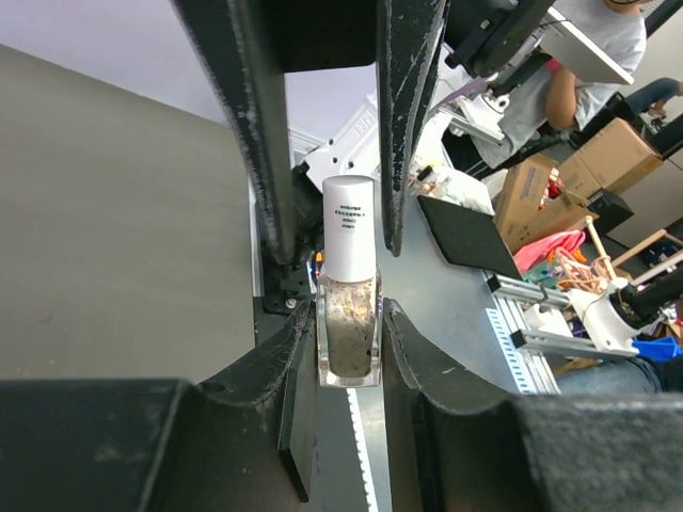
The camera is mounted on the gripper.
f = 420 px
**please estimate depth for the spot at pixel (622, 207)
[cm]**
about 382.5cm

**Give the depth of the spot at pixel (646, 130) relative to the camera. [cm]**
about 379.2cm

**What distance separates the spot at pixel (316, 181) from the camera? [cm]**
about 47.3cm

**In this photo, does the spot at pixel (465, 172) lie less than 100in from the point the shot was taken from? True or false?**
true

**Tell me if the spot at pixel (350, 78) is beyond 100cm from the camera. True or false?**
false

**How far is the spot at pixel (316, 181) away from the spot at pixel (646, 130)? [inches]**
about 175.8in

